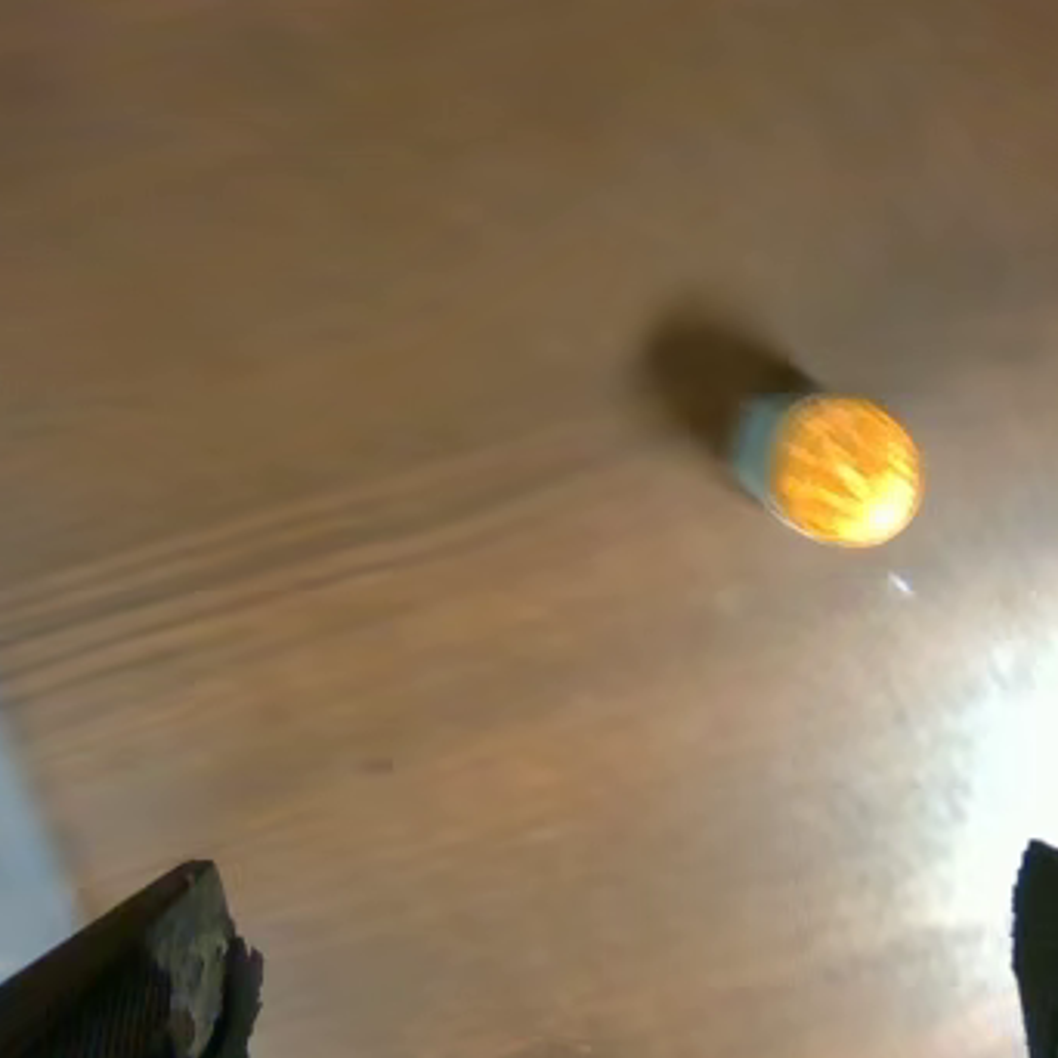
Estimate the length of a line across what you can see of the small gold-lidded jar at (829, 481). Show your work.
Real span ≈ 4.0 cm
Endpoints: (829, 394), (829, 542)
Span in pixels = 542 - 394 = 148 px
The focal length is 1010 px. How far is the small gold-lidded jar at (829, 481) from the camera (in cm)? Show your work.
Depth = focal length * real span / span in pixels = 1010 * 4.0 / 148 = 27.3 cm
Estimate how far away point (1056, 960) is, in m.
0.085
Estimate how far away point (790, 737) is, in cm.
33.9
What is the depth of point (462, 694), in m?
0.331
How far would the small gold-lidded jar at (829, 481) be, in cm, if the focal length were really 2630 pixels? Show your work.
Depth = focal length * real span / span in pixels = 2630 * 4.0 / 148 = 71.1 cm
